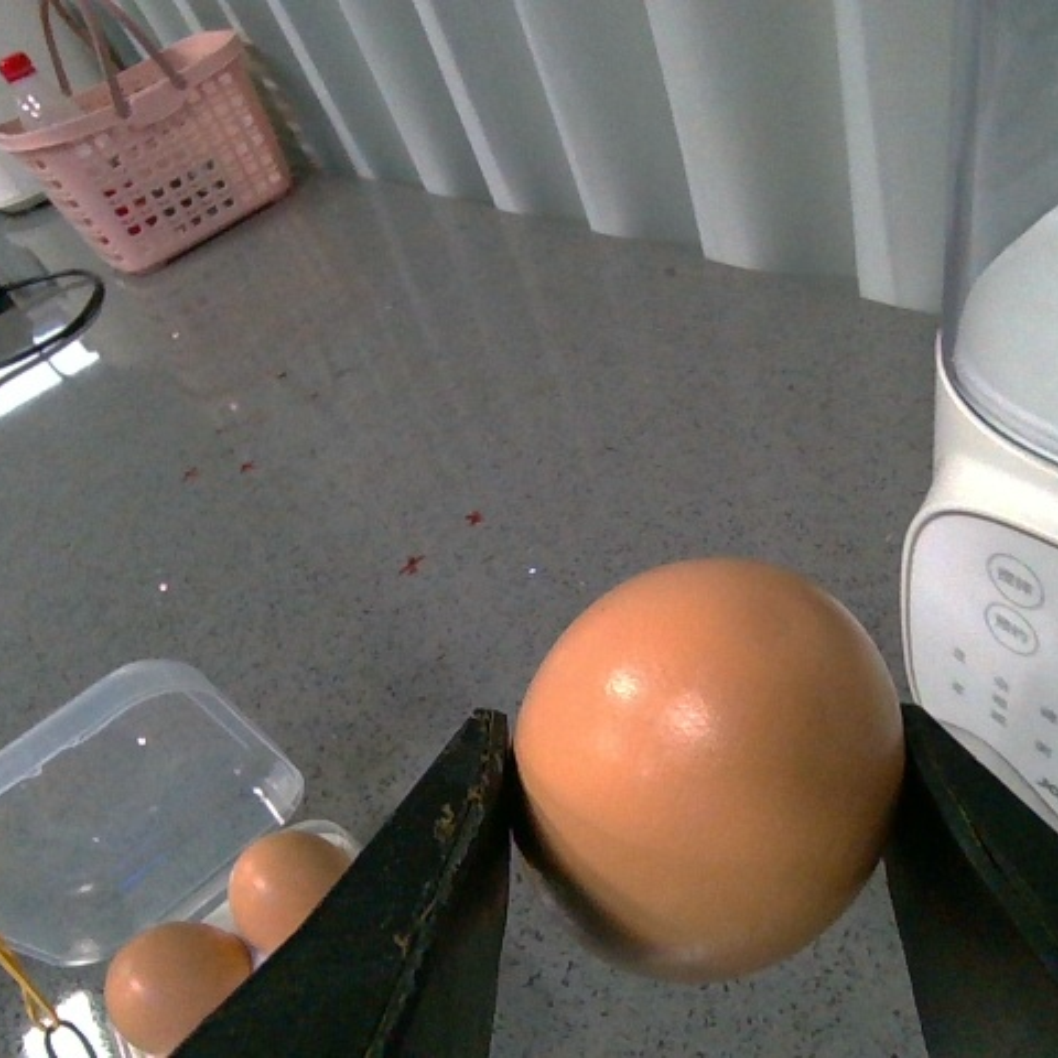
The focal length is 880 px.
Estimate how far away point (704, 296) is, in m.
0.62
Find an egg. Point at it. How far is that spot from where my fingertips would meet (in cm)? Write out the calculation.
Where the fingertips would meet: at (674, 736), depth ≈ 10.0 cm
Egg: at (708, 728), depth ≈ 8.2 cm
Forward = object depth − fingertip depth = 8.2 − 10.0 = -1.8 cm
Right of the fingertips ≈ 0.2 cm
Down from the fingertips ≈ -0.5 cm
Total distance = √(forward² + right² + down²) = √((-1.8)² + 0.2² + (-0.5)²) = 1.9 cm
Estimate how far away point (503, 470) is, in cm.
53.8
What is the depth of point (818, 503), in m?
0.45
